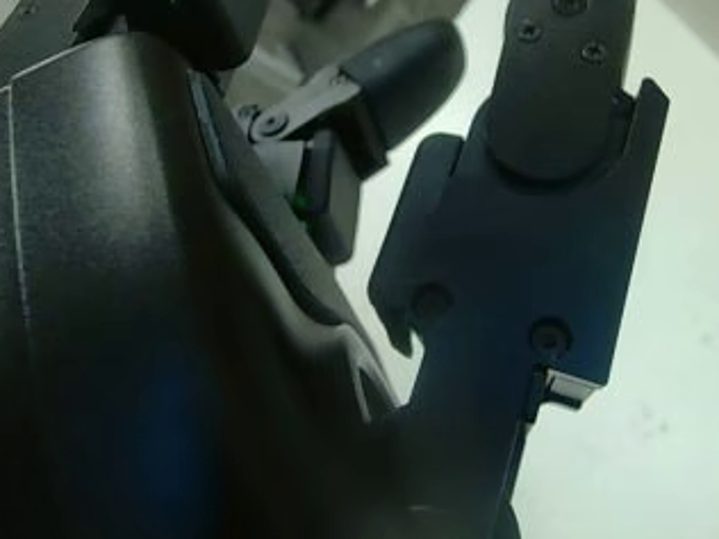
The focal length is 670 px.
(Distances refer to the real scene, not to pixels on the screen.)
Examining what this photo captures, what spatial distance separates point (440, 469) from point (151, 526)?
3.0 centimetres

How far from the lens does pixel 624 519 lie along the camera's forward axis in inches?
10.90

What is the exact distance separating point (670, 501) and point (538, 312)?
228mm

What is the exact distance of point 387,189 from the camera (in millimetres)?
652

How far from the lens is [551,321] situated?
7.5cm

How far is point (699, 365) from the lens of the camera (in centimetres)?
26.9

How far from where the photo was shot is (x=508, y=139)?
3.16 inches

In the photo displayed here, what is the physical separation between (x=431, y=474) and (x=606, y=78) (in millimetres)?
51

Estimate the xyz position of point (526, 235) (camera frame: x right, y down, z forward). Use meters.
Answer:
(0.020, -0.004, 0.078)

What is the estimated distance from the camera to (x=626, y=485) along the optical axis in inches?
11.05

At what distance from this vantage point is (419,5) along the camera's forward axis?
221.1 centimetres

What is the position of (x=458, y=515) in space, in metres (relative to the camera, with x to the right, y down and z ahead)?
(0.010, 0.025, 0.070)

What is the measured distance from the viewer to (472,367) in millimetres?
74

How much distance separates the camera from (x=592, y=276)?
75mm

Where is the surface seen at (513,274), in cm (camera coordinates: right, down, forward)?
(1.8, 0.1, 7.7)

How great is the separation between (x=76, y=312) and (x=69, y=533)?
1.6 cm
